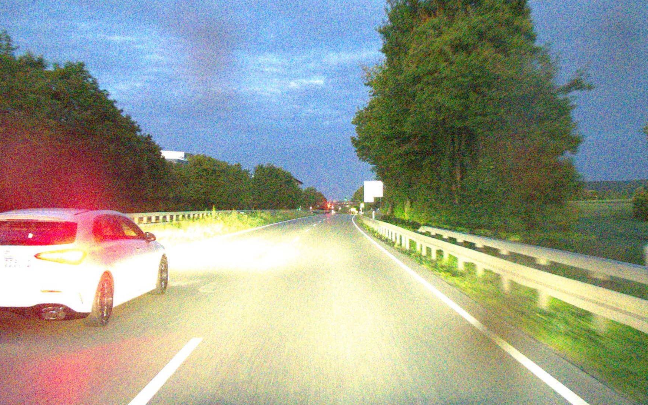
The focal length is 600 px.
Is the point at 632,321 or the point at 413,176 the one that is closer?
the point at 632,321

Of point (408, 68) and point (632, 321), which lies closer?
point (632, 321)

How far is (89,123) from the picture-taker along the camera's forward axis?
50.5m

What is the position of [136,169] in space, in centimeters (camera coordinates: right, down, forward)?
(-1765, -294, 5683)

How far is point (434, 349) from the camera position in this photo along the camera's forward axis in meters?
6.41

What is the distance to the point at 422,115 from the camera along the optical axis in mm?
23118

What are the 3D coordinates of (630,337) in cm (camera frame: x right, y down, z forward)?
(368, 155, 710)

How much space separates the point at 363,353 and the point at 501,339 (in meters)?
1.78

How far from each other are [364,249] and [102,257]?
14634 mm

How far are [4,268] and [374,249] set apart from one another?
652 inches

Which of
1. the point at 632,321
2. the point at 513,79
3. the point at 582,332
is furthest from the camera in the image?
the point at 513,79

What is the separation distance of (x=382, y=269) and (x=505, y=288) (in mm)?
3632

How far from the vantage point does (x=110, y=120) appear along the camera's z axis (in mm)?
48880

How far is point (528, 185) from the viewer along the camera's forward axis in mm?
16429

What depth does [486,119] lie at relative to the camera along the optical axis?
18.6m

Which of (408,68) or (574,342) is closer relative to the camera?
(574,342)

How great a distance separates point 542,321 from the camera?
8.01 meters

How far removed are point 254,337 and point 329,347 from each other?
938mm

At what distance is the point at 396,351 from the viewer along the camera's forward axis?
6344 millimetres

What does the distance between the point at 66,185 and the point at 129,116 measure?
29.7 ft

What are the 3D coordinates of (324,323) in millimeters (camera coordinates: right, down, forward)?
(6, 1508, 7823)

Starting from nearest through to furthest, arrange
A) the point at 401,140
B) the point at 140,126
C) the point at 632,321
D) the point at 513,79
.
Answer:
the point at 632,321 → the point at 513,79 → the point at 401,140 → the point at 140,126

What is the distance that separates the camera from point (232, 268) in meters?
14.6
